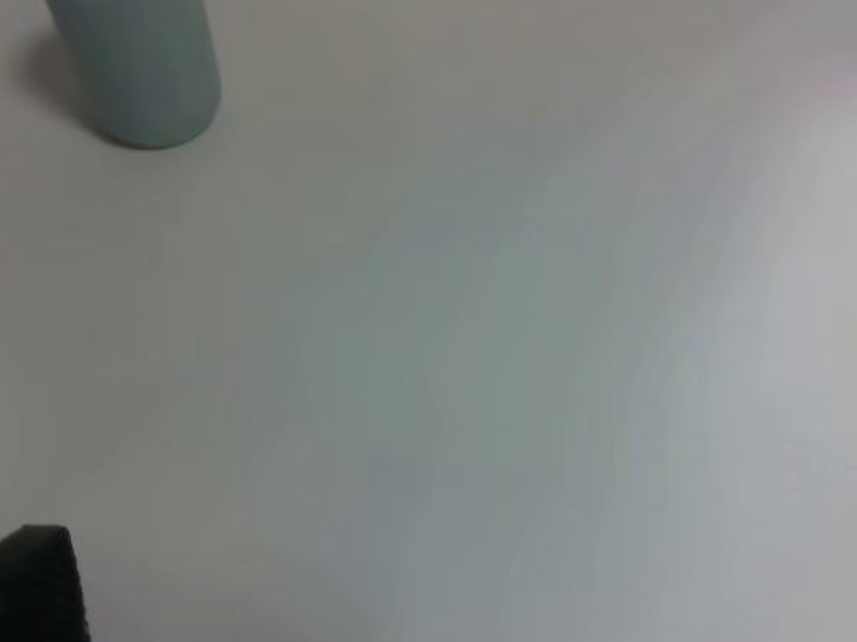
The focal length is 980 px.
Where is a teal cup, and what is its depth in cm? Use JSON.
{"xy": [133, 28], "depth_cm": 40.9}
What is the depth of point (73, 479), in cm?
35.3
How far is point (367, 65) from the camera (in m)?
0.521
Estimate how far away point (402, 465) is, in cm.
36.0
